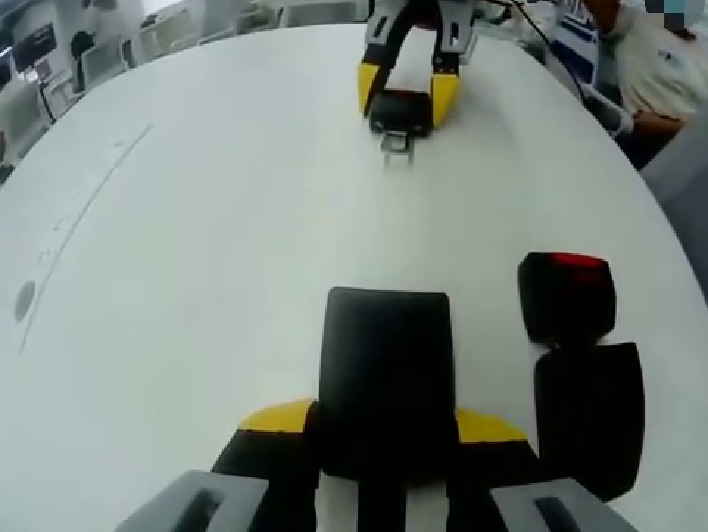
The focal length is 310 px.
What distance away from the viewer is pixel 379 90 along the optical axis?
25.2 cm

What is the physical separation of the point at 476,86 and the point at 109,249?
42.4 centimetres

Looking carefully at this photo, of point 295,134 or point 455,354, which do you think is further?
point 295,134

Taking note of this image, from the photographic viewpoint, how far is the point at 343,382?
10.4 centimetres

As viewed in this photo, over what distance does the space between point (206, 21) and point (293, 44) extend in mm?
2542

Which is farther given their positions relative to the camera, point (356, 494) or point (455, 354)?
point (455, 354)

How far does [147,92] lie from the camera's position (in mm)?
404

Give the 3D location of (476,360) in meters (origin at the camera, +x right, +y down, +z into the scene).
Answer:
(0.057, 0.045, 0.135)

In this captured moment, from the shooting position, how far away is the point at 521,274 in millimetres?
150

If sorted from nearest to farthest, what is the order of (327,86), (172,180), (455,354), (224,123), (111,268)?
(455,354) → (111,268) → (172,180) → (224,123) → (327,86)

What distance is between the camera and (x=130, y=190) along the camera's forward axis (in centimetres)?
22.5

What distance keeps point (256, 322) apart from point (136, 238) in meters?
0.13

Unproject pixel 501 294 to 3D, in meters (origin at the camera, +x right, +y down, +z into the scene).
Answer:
(0.079, 0.015, 0.155)

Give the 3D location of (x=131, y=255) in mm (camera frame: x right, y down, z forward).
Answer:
(-157, -7, 180)

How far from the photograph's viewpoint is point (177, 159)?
0.24 meters

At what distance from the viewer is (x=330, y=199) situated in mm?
200

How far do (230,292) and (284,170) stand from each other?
10.5cm

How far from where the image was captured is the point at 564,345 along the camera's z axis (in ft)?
0.40

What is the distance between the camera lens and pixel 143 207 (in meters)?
0.21

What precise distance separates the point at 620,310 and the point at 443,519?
159mm

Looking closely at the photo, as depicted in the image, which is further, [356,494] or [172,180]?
[172,180]

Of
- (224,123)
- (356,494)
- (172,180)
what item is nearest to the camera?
(356,494)

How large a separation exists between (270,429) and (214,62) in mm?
606
